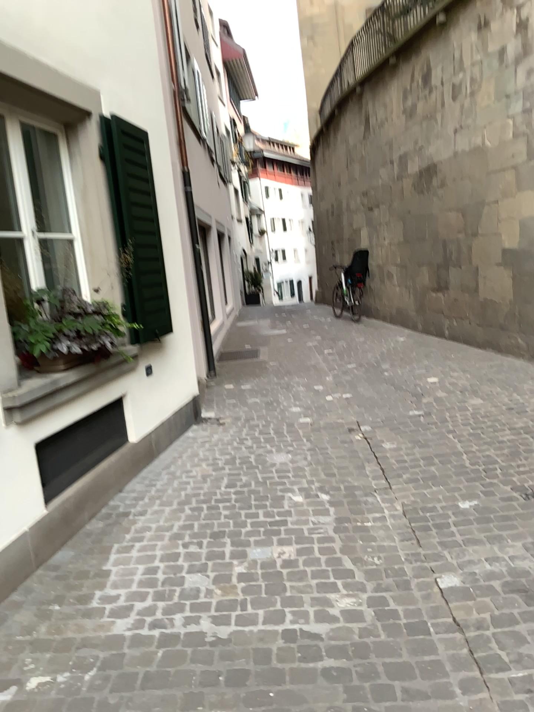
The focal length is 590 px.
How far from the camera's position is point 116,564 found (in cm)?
289

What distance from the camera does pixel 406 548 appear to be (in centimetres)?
291

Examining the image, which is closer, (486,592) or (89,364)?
(486,592)

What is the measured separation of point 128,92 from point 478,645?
4.19 metres

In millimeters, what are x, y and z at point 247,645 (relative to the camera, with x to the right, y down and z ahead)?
(-79, 1117, 2275)

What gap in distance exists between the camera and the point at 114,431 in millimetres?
3928

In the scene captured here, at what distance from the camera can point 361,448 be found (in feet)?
14.4

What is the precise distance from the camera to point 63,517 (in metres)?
3.23

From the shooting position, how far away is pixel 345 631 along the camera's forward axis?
233 centimetres

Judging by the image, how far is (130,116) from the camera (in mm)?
4371

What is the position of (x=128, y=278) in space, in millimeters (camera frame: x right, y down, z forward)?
(-958, -518, 4059)

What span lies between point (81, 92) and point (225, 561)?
2.86 meters

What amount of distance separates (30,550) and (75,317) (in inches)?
48.2

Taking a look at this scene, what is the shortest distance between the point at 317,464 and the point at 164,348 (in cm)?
158

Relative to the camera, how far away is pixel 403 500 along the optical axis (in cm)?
343

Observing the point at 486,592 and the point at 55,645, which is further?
the point at 486,592

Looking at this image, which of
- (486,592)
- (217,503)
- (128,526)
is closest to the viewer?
(486,592)

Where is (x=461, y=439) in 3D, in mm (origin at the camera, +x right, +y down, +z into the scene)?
(1408, 622, 4316)

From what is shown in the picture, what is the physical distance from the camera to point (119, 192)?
4027 mm

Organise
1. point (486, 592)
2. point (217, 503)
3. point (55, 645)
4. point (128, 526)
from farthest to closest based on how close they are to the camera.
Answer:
point (217, 503)
point (128, 526)
point (486, 592)
point (55, 645)

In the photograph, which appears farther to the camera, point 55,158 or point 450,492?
point 55,158

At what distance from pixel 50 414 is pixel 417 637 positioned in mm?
2081

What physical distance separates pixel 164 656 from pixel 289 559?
2.70ft
